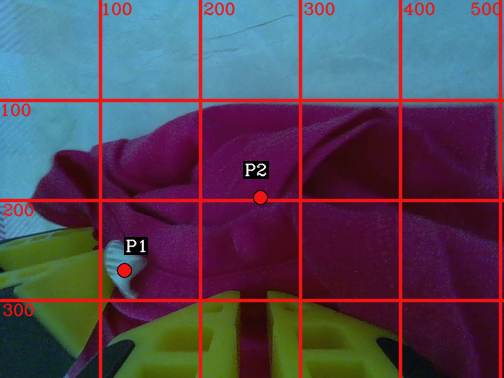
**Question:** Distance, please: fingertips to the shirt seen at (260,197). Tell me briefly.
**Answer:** From the fingertips, the distance to the shirt seen at (260,197) comes to 33 mm.

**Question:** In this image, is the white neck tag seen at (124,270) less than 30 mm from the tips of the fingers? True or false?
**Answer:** false

